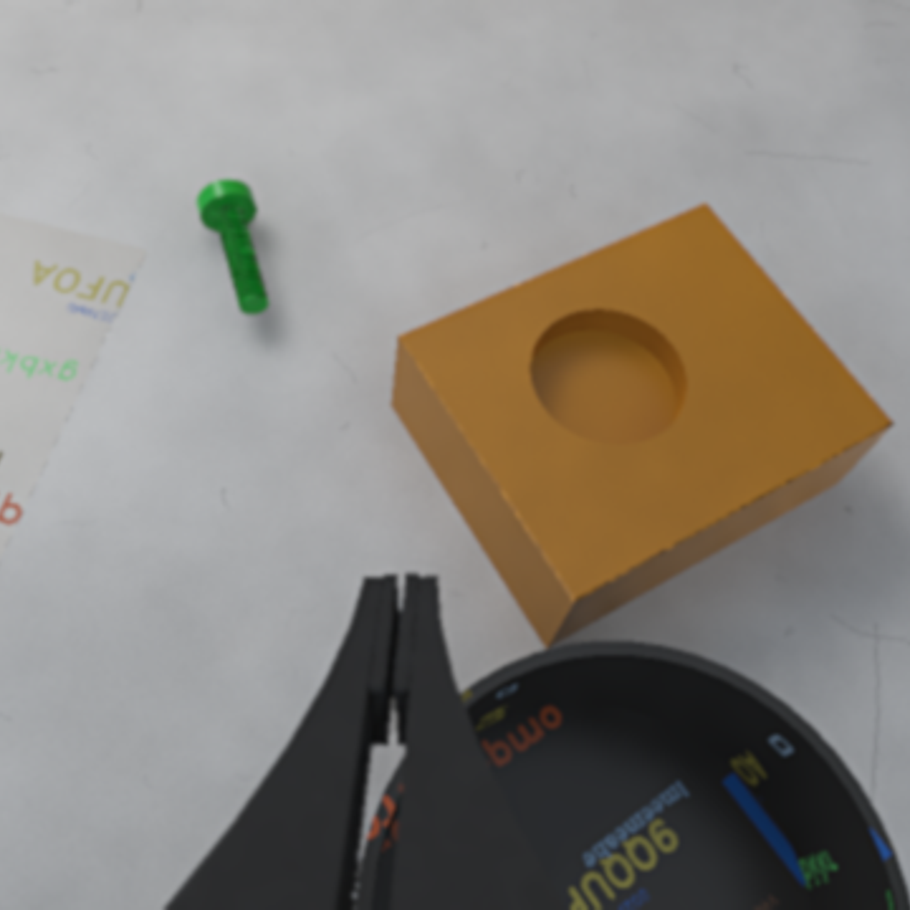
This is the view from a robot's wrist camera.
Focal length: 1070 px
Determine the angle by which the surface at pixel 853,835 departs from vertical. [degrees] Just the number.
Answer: 0
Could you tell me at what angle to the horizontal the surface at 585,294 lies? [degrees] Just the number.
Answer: 0
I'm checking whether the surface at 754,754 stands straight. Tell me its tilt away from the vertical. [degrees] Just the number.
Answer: 1
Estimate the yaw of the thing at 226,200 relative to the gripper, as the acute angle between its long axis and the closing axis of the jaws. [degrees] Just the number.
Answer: 73
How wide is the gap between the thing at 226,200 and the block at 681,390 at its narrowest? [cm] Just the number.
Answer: 3.9
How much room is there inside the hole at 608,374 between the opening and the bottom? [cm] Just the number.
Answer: 0.9
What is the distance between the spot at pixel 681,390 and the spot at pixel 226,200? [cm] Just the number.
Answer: 12.6
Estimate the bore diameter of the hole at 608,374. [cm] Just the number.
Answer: 3.6
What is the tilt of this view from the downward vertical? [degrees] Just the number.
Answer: 28
